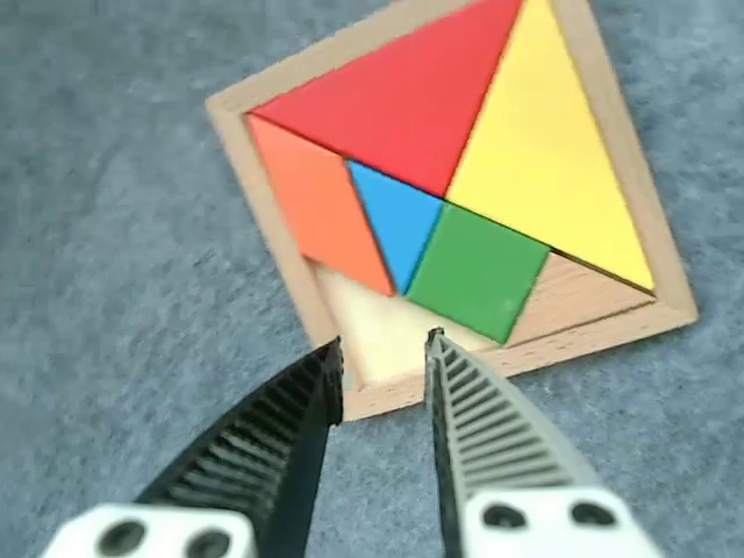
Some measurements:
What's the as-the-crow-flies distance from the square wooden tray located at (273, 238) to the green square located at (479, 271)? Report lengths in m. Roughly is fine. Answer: 0.07 m or so.
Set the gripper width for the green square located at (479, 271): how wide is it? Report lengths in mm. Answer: About 36 mm.
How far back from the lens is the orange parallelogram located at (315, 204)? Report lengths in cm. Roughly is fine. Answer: Close to 17 cm.
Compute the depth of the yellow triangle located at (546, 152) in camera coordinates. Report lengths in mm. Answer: Somewhere near 157 mm.
